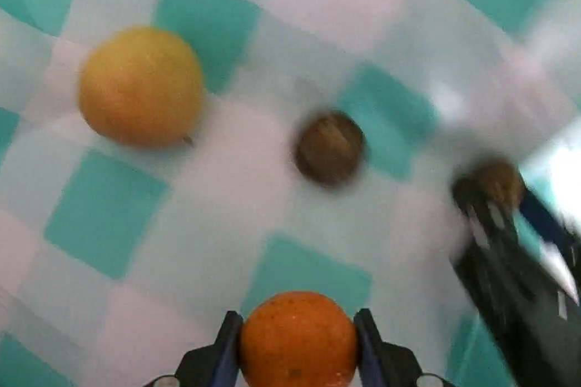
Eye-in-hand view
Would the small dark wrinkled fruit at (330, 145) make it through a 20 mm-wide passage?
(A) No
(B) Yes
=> A
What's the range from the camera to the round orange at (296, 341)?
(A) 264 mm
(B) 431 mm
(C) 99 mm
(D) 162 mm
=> C
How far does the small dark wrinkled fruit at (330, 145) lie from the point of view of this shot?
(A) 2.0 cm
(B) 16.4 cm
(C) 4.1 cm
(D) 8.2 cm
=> B
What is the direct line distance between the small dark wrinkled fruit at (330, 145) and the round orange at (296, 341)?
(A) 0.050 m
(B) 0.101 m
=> B
